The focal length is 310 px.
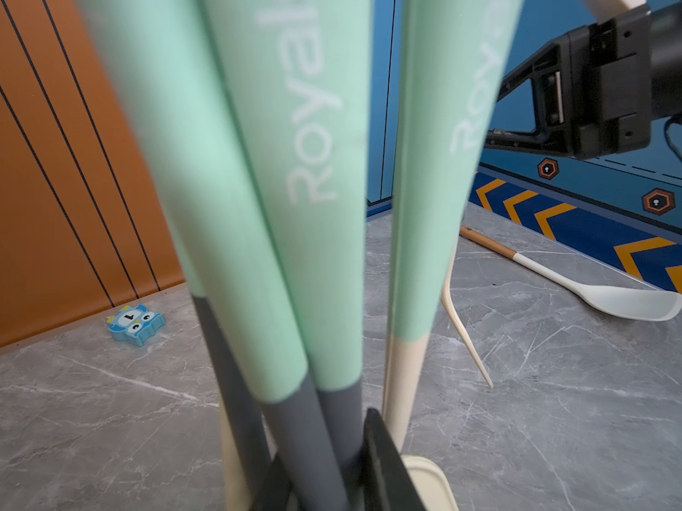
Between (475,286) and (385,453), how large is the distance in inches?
20.16

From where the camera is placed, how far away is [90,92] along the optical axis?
0.393m

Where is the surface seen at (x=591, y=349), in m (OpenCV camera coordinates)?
(0.347, 0.122, 0.428)

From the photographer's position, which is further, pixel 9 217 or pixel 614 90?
pixel 9 217

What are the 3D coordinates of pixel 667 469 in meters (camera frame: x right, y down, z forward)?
(0.328, 0.201, 0.313)

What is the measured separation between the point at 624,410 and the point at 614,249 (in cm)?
39.8

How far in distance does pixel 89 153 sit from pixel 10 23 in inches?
5.54

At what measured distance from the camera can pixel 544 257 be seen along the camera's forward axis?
0.606 m

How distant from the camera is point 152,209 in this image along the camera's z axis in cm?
49.3

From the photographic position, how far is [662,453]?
1.066 feet

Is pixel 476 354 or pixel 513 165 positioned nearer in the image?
pixel 476 354

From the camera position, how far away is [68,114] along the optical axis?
1.278ft

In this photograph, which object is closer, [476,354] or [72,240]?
[476,354]

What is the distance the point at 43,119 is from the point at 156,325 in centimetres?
28.4

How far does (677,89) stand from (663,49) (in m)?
0.023

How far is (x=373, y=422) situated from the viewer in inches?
3.38

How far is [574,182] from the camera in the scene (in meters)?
0.666

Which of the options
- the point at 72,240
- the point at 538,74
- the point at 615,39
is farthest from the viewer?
the point at 72,240

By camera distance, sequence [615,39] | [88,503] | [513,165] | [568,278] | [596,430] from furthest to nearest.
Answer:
[513,165] > [568,278] > [596,430] > [88,503] > [615,39]

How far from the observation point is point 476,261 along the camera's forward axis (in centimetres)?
59.4

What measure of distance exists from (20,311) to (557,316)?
0.809 m

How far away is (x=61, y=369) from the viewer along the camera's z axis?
1.305ft

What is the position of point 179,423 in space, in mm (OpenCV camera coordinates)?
(-182, 177, 346)
